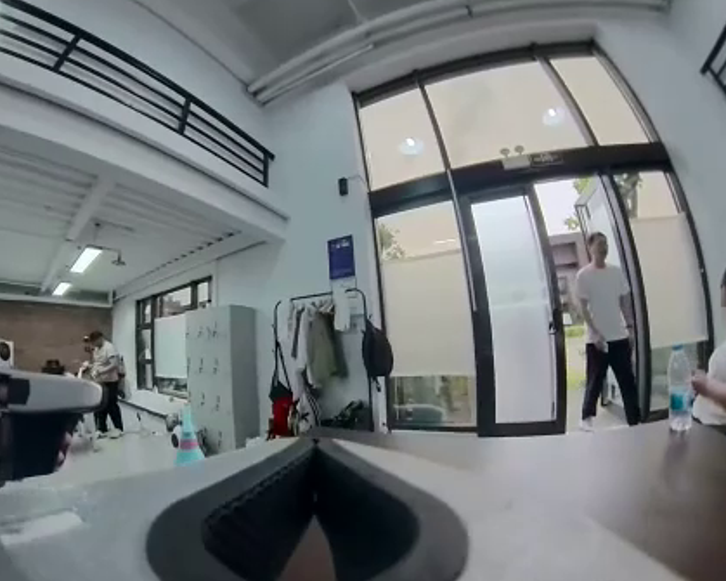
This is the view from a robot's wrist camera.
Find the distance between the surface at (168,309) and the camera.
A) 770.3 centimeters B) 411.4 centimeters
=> B)
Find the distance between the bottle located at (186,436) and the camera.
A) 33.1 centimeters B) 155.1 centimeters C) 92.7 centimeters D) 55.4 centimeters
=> A)
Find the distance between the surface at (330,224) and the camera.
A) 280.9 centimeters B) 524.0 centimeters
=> A)
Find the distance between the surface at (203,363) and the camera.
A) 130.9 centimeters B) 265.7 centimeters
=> B)
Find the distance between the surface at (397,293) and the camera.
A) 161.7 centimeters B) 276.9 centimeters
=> B)
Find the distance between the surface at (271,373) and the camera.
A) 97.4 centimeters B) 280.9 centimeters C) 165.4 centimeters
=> B)
